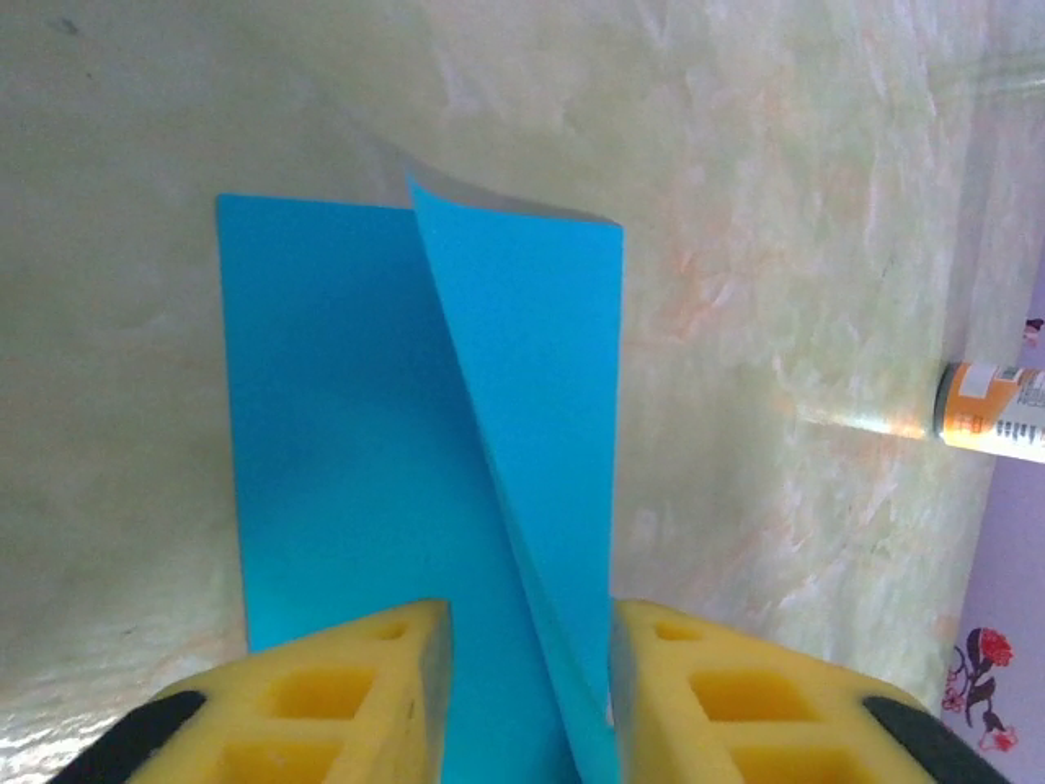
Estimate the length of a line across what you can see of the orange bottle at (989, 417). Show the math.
Physical size: about 5.1 cm
Endpoints: (987, 453), (994, 367)
Size in the image = sqrt((994 - 987)^2 + (453 - 367)^2) = 86 px
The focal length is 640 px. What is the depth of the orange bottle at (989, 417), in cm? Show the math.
Distance from the camera = focal length * physical size / size in the image = 640 * 5.1 / 86 = 38.0 cm
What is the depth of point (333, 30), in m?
0.10
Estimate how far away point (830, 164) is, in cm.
24.0
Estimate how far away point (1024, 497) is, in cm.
56.3
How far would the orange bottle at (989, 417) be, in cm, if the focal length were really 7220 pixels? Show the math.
Distance from the camera = focal length * physical size / size in the image = 7220 * 5.1 / 86 = 428.2 cm
